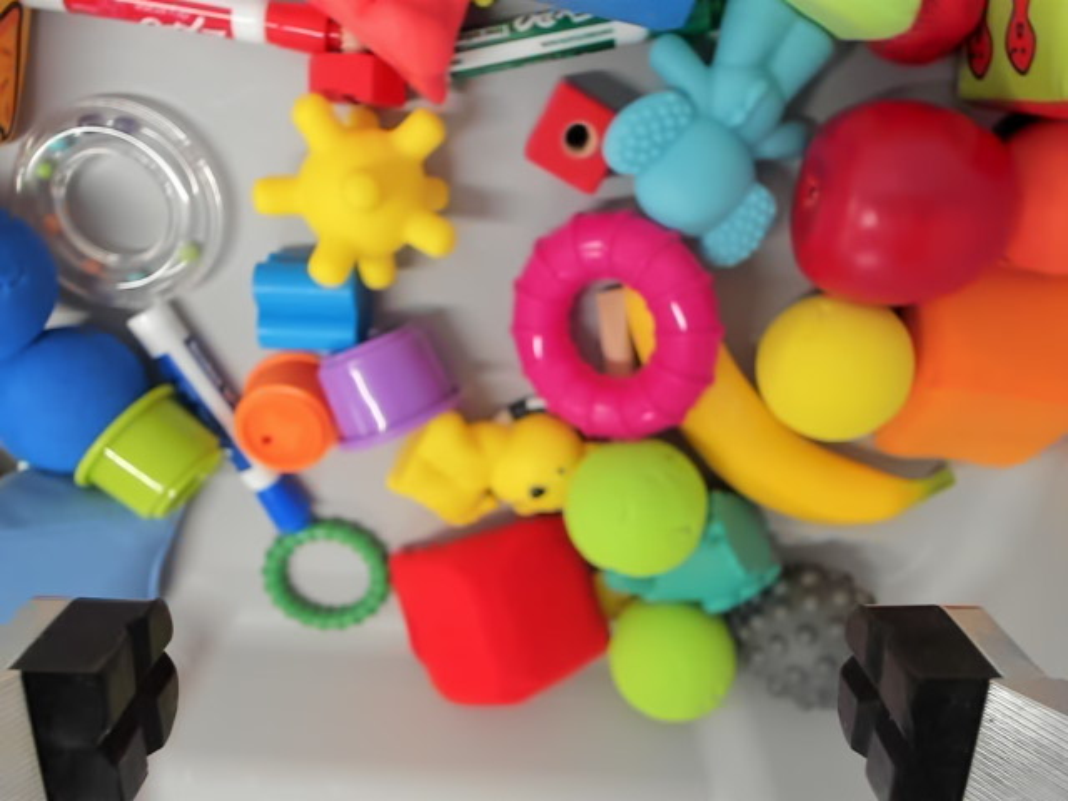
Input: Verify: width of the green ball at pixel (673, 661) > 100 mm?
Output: no
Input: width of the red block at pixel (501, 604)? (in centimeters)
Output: about 9.7 cm
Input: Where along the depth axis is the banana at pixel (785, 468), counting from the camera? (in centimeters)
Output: about 36.3 cm
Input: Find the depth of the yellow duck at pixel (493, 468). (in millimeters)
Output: about 377 mm
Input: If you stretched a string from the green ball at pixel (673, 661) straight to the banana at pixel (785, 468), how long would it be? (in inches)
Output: about 4.2 in
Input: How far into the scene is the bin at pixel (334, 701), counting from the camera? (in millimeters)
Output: about 418 mm
